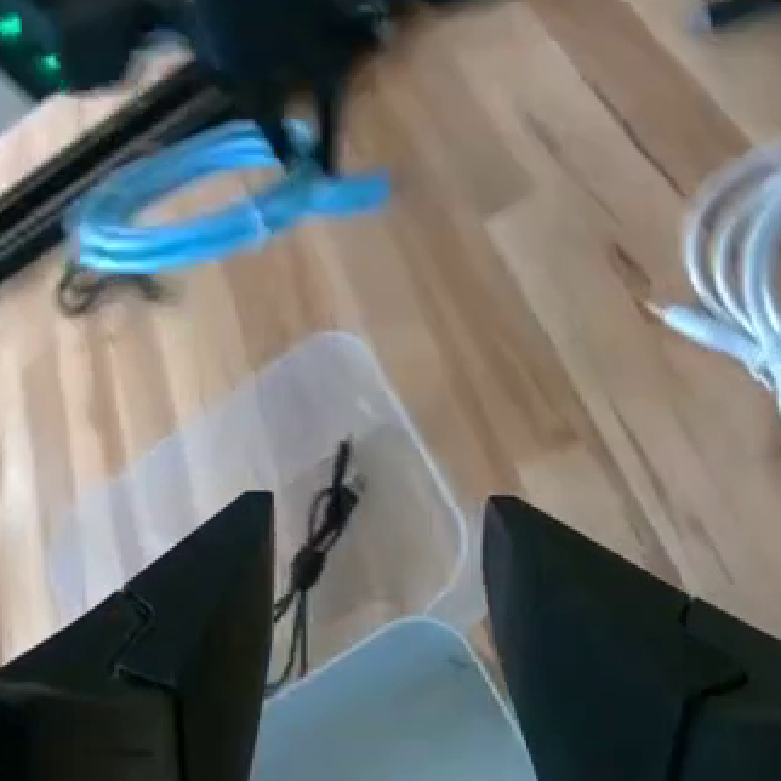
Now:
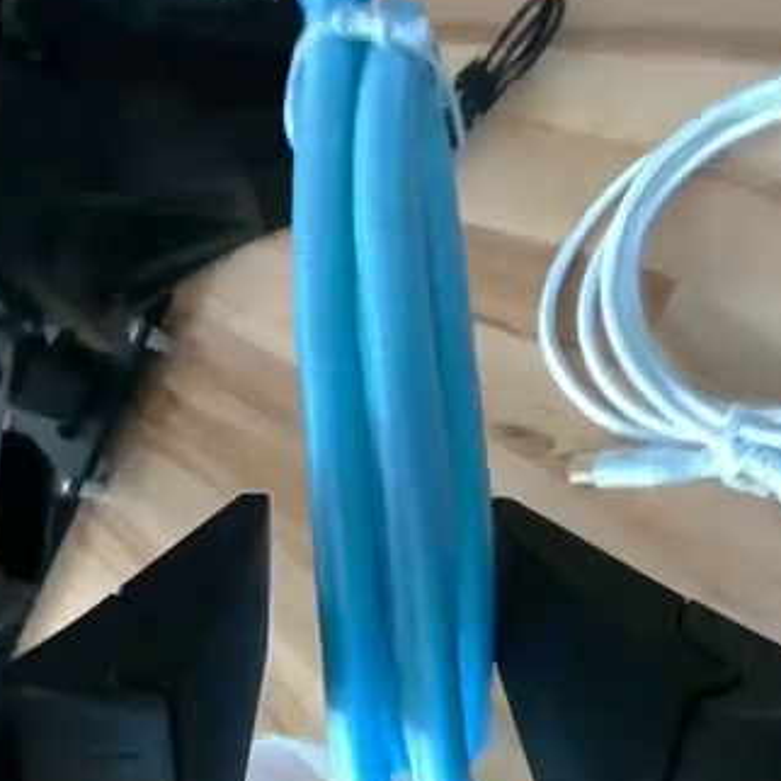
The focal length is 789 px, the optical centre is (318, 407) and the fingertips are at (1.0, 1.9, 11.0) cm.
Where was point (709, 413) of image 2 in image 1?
[774, 320]
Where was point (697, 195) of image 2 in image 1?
out of view
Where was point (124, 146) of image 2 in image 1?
out of view
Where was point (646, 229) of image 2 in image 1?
out of view
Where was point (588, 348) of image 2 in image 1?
[724, 240]
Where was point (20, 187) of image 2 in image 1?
out of view
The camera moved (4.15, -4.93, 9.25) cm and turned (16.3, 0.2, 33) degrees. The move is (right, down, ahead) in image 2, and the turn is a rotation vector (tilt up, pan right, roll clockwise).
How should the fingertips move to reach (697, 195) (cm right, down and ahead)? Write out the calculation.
Match in image 1: out of view, so can't triangulate
Depth ≈ 30.2 cm
Right of the camera = (x - centre x) · depth / focal length = (697 - 318) · 30.2 / 789 = 14.5 cm
Down from the camera = (y - centre y) · depth / focal length = (195 - 407) · 30.2 / 789 = -8.1 cm
From the fingertips = (right, down, depth) - fingertips = (14.5, -8.1, 30.2) - (1.0, 1.9, 11.0) = (13.5, -10.0, 19.2) cm
If I closed now, would that point be between the fingertips? no
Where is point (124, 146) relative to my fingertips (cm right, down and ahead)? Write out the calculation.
Match in image 1: out of view, so can't triangulate
Depth ≈ 13.4 cm
Right of the camera = (x - centre x) · depth / focal length = (124 - 318) · 13.4 / 789 = -3.3 cm
Down from the camera = (y - centre y) · depth / focal length = (146 - 407) · 13.4 / 789 = -4.4 cm
From the fingertips = (right, down, depth) - fingertips = (-3.3, -4.4, 13.4) - (1.0, 1.9, 11.0) = (-4.3, -6.3, 2.4) cm
If I closed now, would that point be between the fingertips? no
